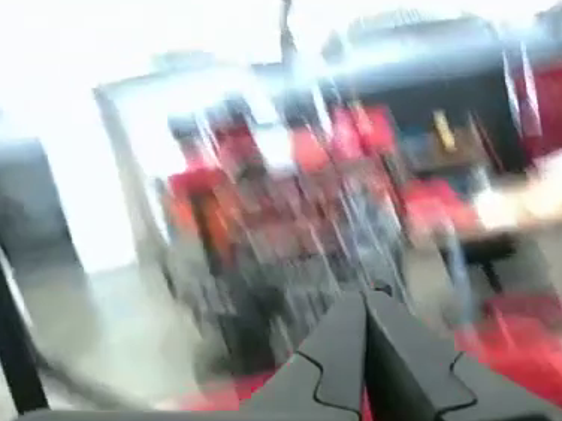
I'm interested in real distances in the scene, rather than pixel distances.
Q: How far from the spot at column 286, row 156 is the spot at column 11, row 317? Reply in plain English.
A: About 167 centimeters.
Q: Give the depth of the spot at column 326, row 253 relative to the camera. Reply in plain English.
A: Approximately 234 centimeters.
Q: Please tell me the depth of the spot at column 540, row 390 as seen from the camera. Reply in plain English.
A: I'd say 50 centimeters.
